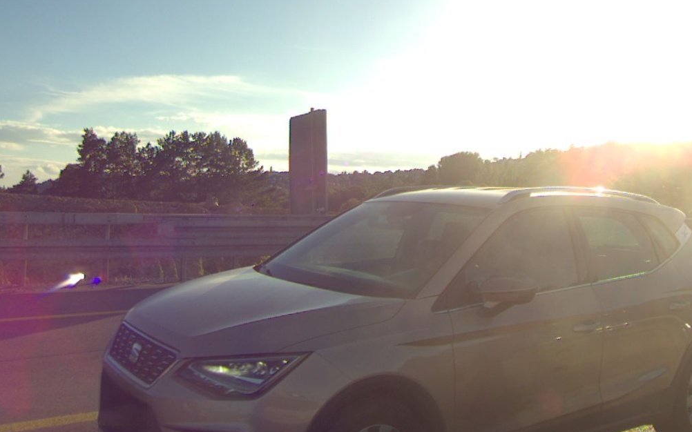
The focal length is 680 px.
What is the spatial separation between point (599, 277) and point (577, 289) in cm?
12

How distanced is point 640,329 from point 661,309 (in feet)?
0.64

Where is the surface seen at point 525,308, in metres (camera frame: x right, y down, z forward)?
(0.87, 0.43, 3.48)

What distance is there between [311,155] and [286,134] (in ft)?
3.36

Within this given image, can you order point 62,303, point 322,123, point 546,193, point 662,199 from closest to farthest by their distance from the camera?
1. point 546,193
2. point 662,199
3. point 62,303
4. point 322,123

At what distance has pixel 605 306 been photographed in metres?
3.74

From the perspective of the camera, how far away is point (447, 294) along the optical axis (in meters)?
3.30

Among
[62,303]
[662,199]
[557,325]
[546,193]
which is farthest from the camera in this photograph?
[62,303]

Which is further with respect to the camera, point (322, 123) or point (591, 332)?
point (322, 123)

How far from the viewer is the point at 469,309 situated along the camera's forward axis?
338 centimetres

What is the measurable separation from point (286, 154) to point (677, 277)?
10612 mm

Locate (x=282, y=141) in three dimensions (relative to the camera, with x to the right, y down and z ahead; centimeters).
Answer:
(-134, -150, 1411)

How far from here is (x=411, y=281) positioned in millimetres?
3729

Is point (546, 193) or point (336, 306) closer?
point (336, 306)

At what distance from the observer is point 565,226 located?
388 cm

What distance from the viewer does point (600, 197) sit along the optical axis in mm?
4151

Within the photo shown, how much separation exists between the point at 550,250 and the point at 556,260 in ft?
0.20

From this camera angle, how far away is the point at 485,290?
3.51 metres

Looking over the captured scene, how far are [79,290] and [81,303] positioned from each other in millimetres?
1163

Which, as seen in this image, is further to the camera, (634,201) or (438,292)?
(634,201)

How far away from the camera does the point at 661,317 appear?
13.3 feet

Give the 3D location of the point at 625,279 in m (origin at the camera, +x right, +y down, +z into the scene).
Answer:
(1.40, 0.30, 3.63)

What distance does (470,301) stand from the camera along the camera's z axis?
133 inches
